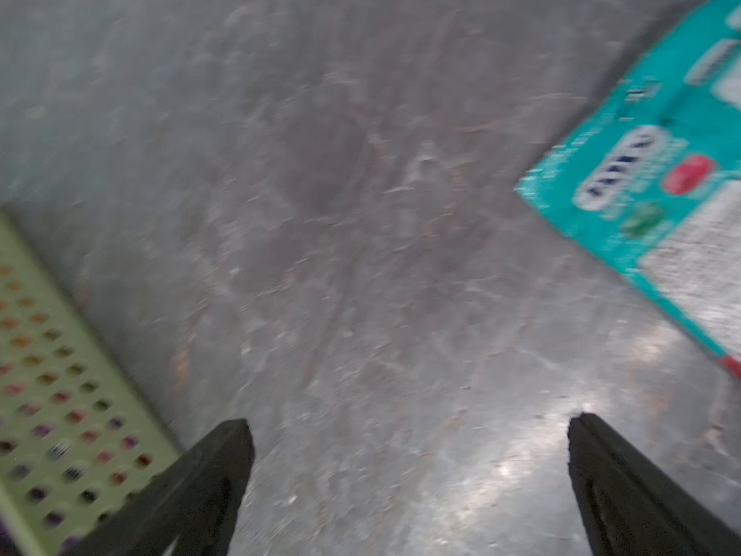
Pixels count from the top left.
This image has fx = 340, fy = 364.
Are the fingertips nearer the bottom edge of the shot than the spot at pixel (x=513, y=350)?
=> yes
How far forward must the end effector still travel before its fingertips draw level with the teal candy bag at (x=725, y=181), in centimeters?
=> 7.2
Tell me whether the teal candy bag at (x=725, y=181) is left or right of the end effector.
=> right
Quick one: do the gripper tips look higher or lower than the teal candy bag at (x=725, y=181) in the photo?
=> lower
